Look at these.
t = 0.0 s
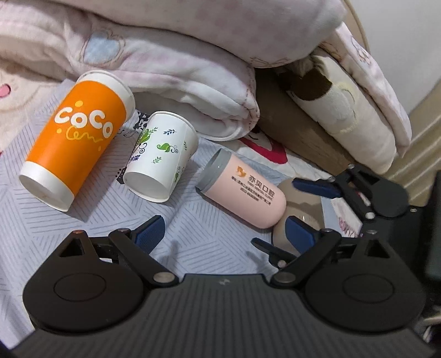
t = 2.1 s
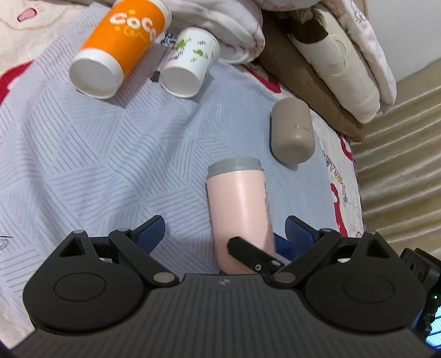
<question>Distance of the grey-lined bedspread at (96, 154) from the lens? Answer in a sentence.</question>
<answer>I'd estimate 16.5 centimeters.</answer>
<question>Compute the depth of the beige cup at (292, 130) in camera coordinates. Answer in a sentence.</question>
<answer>It's about 30.0 centimeters away.</answer>
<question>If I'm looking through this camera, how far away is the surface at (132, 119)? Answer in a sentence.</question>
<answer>I'd say 20.1 centimeters.</answer>
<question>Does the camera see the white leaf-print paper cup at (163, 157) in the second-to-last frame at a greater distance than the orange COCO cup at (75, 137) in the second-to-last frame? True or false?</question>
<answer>True.</answer>
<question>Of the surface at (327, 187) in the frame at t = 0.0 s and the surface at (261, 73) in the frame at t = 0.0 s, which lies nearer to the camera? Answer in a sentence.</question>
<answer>The closer one is the surface at (327, 187) in the frame at t = 0.0 s.</answer>
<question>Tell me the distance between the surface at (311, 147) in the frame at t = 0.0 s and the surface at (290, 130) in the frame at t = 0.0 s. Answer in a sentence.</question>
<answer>My estimate is 8.9 centimeters.</answer>
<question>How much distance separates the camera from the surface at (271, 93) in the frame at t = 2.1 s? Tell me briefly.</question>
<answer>Maybe 45.9 centimeters.</answer>
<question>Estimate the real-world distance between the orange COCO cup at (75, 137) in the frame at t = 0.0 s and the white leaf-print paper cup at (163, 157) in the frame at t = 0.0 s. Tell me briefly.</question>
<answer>~8.6 centimeters</answer>
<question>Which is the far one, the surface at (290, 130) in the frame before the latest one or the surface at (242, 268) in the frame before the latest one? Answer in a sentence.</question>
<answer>The surface at (290, 130) in the frame before the latest one is deeper.</answer>
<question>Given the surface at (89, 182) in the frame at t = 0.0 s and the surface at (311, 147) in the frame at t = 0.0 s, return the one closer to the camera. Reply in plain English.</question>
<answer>Looks like the surface at (89, 182) in the frame at t = 0.0 s.</answer>
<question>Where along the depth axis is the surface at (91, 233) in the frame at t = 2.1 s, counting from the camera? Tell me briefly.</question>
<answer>Approximately 13.8 centimeters.</answer>
